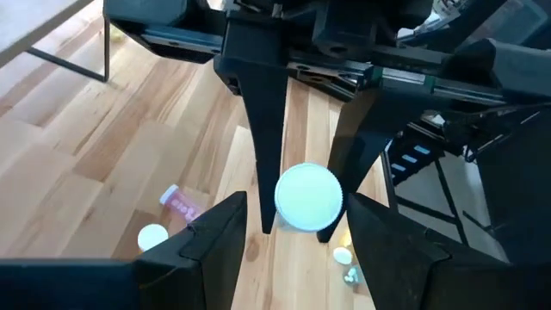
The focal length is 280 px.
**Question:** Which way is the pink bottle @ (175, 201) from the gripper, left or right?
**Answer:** left

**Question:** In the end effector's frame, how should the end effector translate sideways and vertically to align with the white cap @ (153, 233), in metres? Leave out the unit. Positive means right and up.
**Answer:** (-0.129, -0.105)

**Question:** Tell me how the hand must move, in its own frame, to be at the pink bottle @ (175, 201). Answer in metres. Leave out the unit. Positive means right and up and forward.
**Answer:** (-0.137, -0.113, 0.208)

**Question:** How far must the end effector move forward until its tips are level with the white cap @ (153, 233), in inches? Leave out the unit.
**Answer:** 5.1

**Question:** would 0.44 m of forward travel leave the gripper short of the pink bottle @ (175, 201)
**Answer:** No

